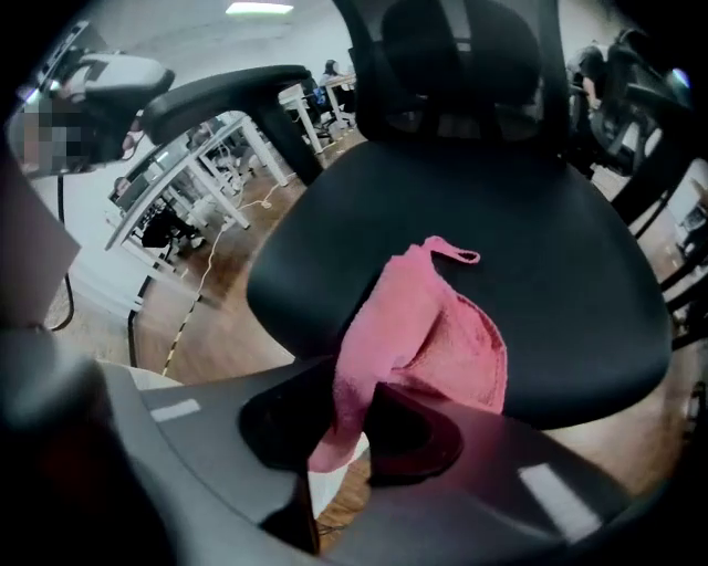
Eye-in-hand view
Question: With pixel x=288, y=287 as zero, what's the depth of pixel x=325, y=173? Roughly is fine.
Answer: It's 10cm deeper.

Question: Between the pink cloth @ x=426, y=332 and pixel x=377, y=238, which is further from where the shot was taken?
Answer: Looks like pixel x=377, y=238.

Question: Please compute the straight-line distance between pixel x=372, y=368 and the pink cloth @ x=426, y=332. Roughly is fine.
Answer: Close to 5cm.

Question: Which sits further from the lens, pixel x=337, y=369 or pixel x=311, y=322?
Answer: Pixel x=311, y=322 is more distant.

Question: What's the z-distance of pixel x=346, y=402 from the camera? Roughly is fine.
Answer: Roughly 9cm.

Question: Along the viewing direction, how far away is pixel x=372, y=368? Roughly is fine.
Answer: The camera is 9cm from pixel x=372, y=368.

